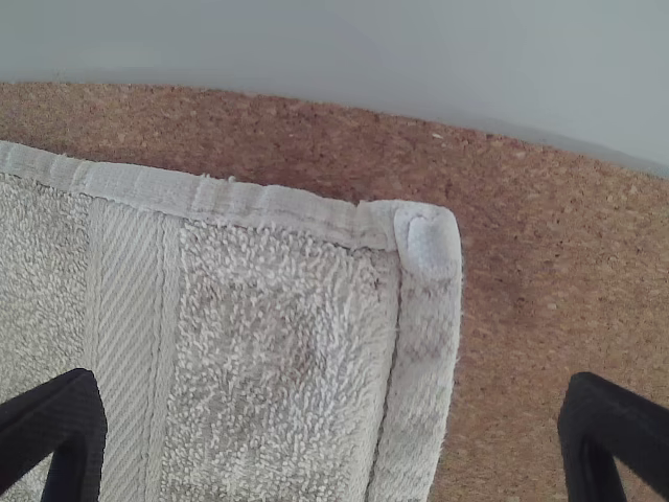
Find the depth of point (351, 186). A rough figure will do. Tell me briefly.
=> Around 12 centimeters.
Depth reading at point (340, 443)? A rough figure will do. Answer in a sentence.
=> I'd say 13 centimeters.
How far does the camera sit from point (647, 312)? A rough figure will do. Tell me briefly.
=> Maybe 11 centimeters.
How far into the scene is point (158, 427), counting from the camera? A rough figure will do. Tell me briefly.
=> Maybe 13 centimeters.
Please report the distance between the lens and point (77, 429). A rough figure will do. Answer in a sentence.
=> It's about 9 centimeters away.
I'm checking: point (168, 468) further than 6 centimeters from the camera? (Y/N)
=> Y.
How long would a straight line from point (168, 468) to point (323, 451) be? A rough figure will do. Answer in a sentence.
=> I'd say 4 centimeters.
